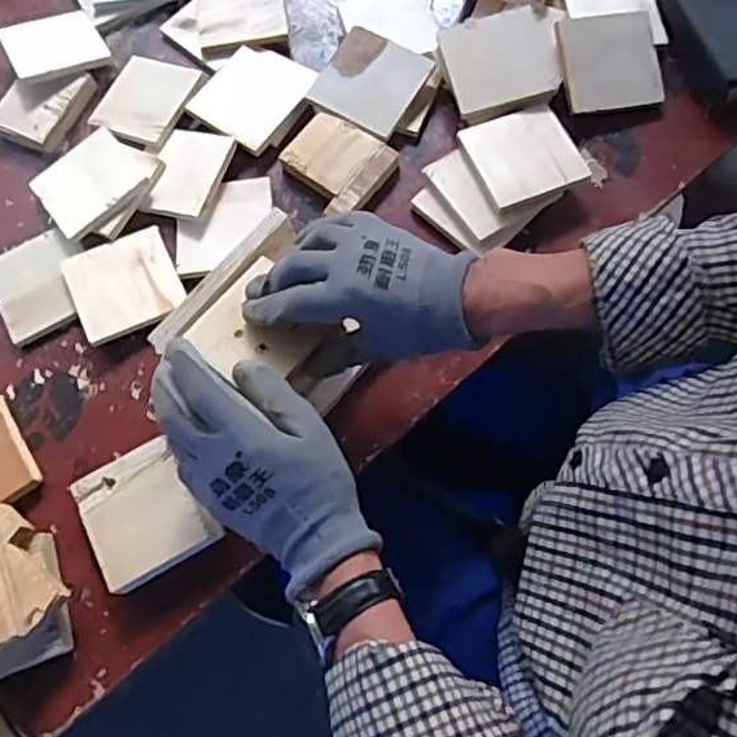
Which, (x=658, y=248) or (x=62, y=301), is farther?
(x=62, y=301)

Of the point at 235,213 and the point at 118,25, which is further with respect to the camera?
the point at 118,25

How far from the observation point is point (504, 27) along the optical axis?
2.179 ft

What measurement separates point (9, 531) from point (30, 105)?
40.0 cm

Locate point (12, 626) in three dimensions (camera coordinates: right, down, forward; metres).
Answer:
(-0.251, 0.181, 0.518)

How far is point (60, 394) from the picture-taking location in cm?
62.3

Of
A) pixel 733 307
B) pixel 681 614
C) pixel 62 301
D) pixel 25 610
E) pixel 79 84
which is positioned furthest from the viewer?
pixel 79 84

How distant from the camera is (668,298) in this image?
1.489ft

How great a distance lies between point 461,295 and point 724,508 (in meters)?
0.215

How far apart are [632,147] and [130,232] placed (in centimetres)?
47.0

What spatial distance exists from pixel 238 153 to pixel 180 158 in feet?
0.182

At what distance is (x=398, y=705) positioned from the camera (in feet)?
1.265

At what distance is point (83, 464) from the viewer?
60.2 centimetres

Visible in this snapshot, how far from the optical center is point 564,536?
0.429m

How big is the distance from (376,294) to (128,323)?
26.0 centimetres

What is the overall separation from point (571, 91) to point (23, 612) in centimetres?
63.2

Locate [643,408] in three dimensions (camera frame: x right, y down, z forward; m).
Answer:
(0.177, 0.025, 0.466)

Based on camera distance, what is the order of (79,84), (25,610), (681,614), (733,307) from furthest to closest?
(79,84)
(25,610)
(733,307)
(681,614)

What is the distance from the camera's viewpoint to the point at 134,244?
0.645m

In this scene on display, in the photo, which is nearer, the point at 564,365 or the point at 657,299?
the point at 657,299

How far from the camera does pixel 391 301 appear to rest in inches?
18.66

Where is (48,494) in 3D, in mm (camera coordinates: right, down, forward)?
(-262, 102, 598)

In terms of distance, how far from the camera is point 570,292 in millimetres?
469
